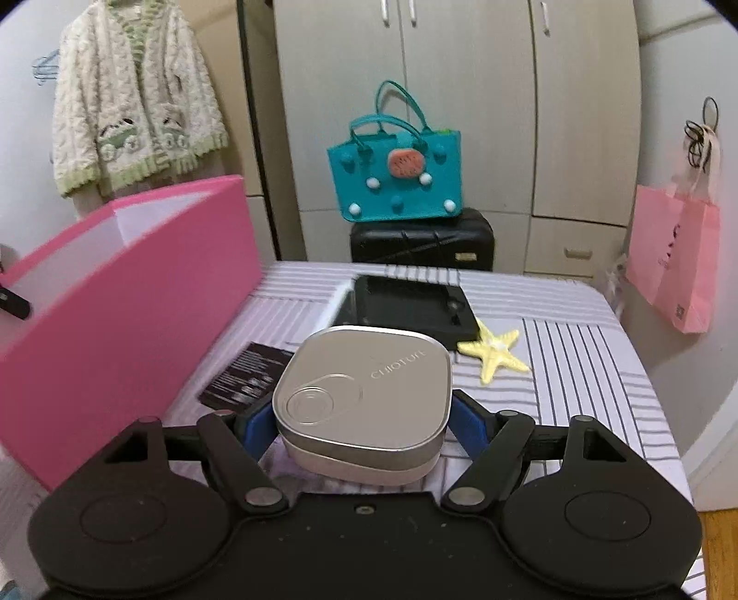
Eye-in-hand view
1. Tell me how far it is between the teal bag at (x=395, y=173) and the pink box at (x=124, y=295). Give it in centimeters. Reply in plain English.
About 67.3cm.
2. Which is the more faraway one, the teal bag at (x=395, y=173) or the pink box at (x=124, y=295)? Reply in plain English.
The teal bag is further away.
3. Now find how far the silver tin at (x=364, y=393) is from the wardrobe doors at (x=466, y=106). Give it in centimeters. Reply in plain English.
~92.2cm
